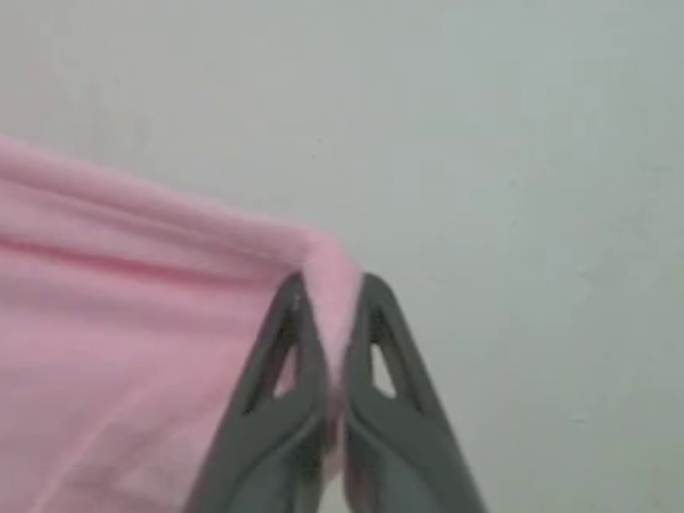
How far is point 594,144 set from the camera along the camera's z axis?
26.9 centimetres

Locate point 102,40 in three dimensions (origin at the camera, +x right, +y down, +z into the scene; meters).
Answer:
(-0.091, -0.082, 0.290)

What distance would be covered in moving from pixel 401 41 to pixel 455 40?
0.019 meters

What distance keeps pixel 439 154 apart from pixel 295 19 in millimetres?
71

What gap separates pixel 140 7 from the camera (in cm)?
28.5

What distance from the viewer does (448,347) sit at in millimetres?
298

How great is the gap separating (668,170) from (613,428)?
0.100 meters

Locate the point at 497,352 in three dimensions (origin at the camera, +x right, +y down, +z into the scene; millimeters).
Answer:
(58, 36, 295)

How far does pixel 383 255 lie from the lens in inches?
11.57

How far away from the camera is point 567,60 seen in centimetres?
26.6

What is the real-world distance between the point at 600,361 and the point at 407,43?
0.446 ft

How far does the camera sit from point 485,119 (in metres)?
0.274

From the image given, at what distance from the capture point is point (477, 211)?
28.1cm

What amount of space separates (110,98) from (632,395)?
0.225m

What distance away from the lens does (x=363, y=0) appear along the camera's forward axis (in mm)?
272

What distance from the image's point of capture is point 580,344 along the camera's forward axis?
289mm

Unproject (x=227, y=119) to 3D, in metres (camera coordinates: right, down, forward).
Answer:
(-0.043, -0.051, 0.290)
